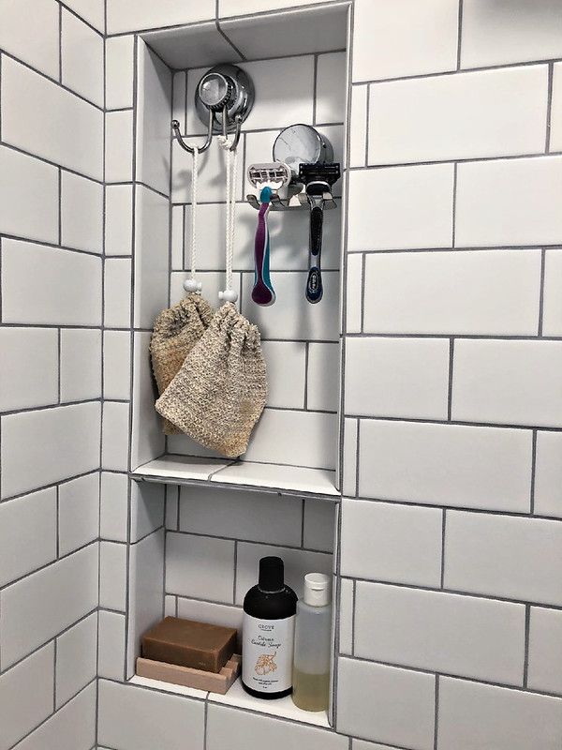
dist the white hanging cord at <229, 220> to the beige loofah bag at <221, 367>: 5.9 inches
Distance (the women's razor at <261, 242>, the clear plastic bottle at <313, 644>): 15.4 inches
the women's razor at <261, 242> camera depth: 31.8 inches
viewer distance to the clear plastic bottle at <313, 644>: 31.9 inches
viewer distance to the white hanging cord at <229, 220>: 33.3 inches
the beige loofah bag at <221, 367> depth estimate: 32.3 inches
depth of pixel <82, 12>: 31.3 inches
